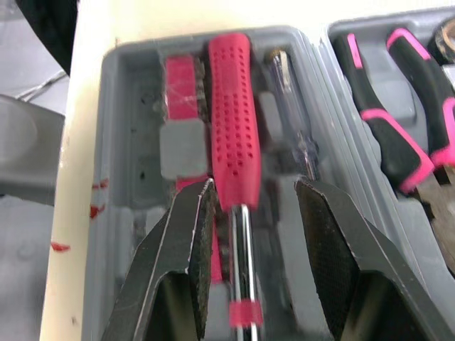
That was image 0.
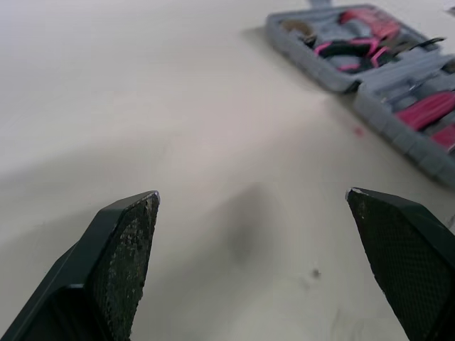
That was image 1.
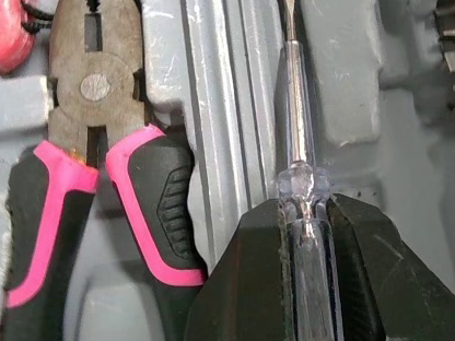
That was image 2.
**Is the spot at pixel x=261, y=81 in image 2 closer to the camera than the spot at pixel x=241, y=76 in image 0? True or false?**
true

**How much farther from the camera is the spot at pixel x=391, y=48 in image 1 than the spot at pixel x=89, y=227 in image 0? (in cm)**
18.8 centimeters

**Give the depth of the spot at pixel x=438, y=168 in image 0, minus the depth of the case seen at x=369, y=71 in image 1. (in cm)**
-12.6 centimeters

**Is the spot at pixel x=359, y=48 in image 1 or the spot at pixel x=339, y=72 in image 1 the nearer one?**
the spot at pixel x=339, y=72 in image 1

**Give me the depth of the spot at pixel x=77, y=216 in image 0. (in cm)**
14.4 centimeters

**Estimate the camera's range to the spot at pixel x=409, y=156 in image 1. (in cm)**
21.1 centimeters

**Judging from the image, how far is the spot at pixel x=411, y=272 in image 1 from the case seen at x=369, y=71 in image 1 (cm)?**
23.1 centimeters

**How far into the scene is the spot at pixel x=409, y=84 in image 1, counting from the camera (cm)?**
27.6 centimeters

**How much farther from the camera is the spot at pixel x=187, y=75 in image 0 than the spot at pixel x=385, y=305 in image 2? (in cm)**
9.3 centimeters

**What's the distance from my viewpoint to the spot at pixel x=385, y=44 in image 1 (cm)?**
31.2 centimeters

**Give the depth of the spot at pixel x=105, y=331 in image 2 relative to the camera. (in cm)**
11.9 centimeters

